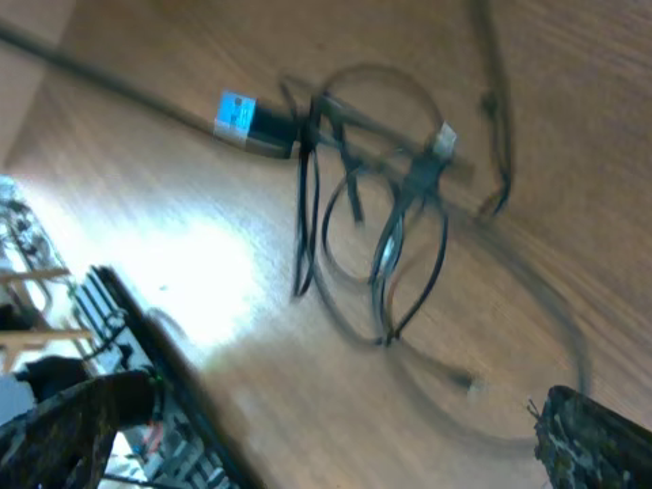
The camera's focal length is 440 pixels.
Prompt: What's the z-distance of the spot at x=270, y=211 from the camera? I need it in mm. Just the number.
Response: 471

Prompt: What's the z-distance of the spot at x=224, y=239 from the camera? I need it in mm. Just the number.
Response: 500

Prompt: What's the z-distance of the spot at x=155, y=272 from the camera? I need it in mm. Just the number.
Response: 553

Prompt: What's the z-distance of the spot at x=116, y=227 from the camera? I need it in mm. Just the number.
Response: 603

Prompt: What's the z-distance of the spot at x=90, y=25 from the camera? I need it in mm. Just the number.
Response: 683

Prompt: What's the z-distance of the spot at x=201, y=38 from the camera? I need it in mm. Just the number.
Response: 552

